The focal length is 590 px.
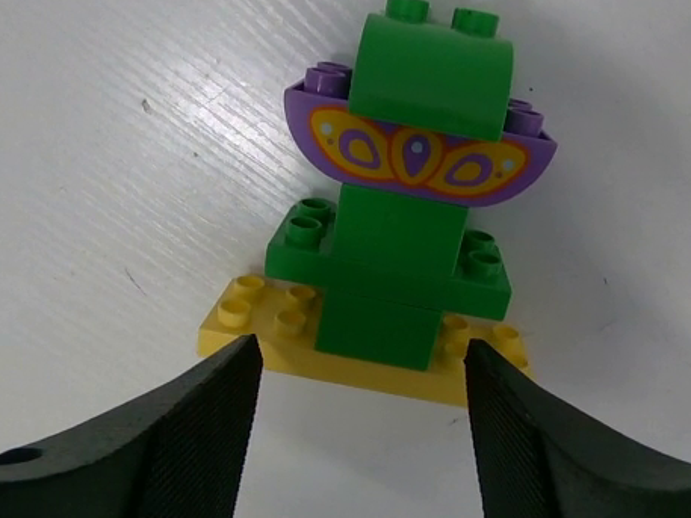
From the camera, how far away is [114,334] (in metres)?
0.205

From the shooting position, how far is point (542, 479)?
7.6 cm

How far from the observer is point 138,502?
0.265 ft

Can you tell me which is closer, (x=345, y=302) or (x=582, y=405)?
(x=345, y=302)

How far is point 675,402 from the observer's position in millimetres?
190

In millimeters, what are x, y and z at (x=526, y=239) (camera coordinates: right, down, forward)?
(54, -6, 174)

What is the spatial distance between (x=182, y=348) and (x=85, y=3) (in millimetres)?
108

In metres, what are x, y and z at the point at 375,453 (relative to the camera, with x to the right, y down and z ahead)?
(0.011, 0.071, 0.212)

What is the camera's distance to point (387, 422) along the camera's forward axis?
0.206 metres

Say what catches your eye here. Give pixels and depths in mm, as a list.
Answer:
- yellow plate [259, 317]: 170 mm

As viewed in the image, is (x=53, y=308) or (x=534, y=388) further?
(x=53, y=308)

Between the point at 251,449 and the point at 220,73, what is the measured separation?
0.432ft

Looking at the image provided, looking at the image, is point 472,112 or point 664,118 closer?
point 472,112

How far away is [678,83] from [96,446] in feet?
0.522

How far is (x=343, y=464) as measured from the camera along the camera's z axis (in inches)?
8.50

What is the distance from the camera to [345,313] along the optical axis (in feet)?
0.511

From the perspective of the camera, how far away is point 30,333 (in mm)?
209

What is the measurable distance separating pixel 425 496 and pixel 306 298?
0.097 metres
